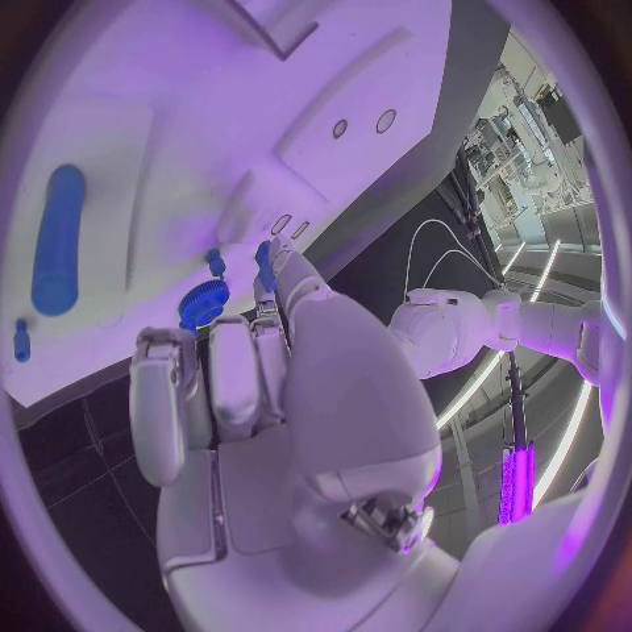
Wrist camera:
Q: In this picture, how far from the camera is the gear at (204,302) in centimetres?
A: About 16.3 cm from the camera.
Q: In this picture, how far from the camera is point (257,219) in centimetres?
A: About 13.1 cm from the camera.
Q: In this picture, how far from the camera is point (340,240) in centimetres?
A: About 34.8 cm from the camera.
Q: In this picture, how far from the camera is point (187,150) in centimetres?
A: About 5.7 cm from the camera.
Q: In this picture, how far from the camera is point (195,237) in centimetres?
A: About 10.7 cm from the camera.
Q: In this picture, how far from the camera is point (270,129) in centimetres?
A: About 7.7 cm from the camera.
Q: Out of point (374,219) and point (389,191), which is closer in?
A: It looks like point (389,191) is nearer.
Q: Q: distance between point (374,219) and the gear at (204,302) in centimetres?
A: About 36.1 cm.
